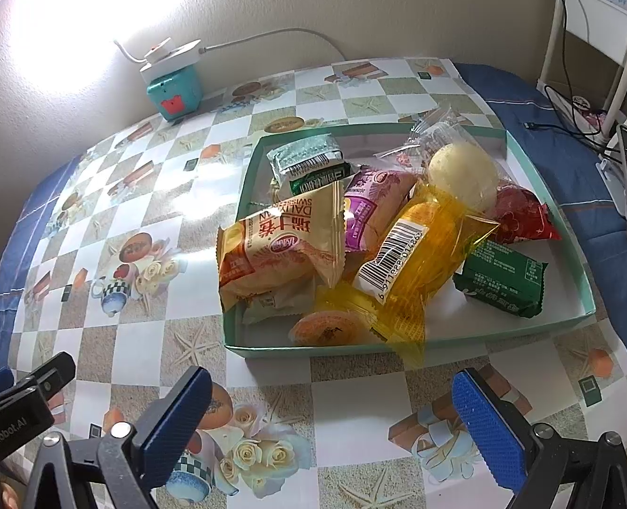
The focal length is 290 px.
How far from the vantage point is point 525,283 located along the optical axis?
17.2cm

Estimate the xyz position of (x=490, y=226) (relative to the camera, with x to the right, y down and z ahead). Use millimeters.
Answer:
(113, -21, 162)

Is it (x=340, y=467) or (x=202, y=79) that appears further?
(x=202, y=79)

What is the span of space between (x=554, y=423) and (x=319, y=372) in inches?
7.45

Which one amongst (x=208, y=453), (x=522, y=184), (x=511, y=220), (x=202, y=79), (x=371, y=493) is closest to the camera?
(x=371, y=493)

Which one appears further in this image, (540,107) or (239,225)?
(540,107)

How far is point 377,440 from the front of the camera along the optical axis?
15.7 centimetres

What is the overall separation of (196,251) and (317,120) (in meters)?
0.226

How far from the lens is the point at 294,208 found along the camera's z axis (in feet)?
0.568

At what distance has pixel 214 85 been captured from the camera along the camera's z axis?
1.548 feet

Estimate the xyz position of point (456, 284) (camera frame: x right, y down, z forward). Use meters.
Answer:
(0.107, 0.021, 0.198)

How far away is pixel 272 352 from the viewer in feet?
0.603

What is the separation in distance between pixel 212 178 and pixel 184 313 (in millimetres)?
168

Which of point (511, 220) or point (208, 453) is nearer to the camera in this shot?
point (208, 453)

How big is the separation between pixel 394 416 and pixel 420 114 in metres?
0.350

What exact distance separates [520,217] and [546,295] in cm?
7.2

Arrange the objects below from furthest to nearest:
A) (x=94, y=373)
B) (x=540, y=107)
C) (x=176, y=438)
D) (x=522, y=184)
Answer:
(x=540, y=107)
(x=522, y=184)
(x=94, y=373)
(x=176, y=438)

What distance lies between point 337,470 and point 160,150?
474mm

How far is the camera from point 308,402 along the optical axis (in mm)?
182

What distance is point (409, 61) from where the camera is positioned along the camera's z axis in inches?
16.38

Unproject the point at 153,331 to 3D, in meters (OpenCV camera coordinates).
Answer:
(-0.148, 0.066, 0.231)

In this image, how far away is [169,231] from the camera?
0.962 feet

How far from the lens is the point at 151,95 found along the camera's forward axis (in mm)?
395
